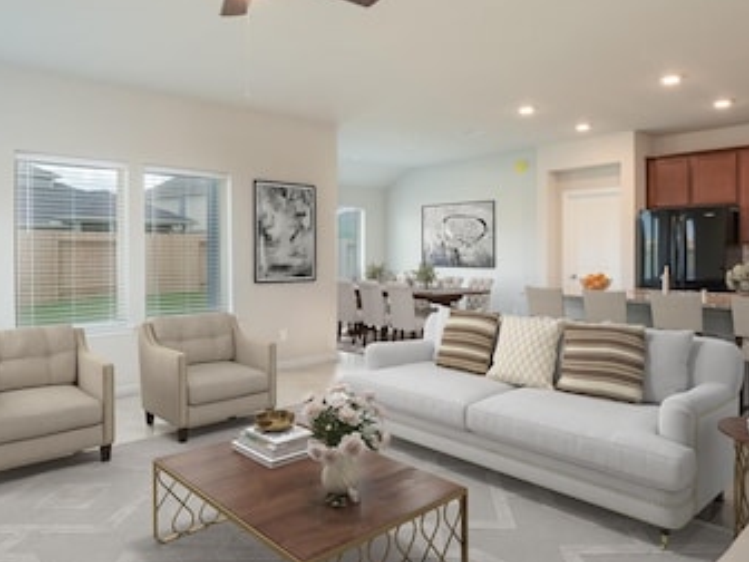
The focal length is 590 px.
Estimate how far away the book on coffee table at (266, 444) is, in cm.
264.6
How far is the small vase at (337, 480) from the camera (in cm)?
220.5
